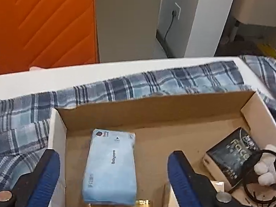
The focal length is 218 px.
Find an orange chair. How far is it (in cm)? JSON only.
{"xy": [28, 3], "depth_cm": 41.4}
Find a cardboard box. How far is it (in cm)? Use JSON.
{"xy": [159, 109], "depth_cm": 22.6}
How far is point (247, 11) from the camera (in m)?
1.051
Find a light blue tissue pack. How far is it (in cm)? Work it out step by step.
Location: (110, 168)
Opposite edges: (85, 166), (135, 168)
Size in pixels = sqrt((135 - 85)^2 + (168 - 166)^2) = 50 px
Real size ≈ 4.3 cm
Depth = focal length * real size / size in pixels = 218 * 4.3 / 50 = 18.7 cm
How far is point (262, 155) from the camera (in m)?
0.179
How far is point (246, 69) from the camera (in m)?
0.326
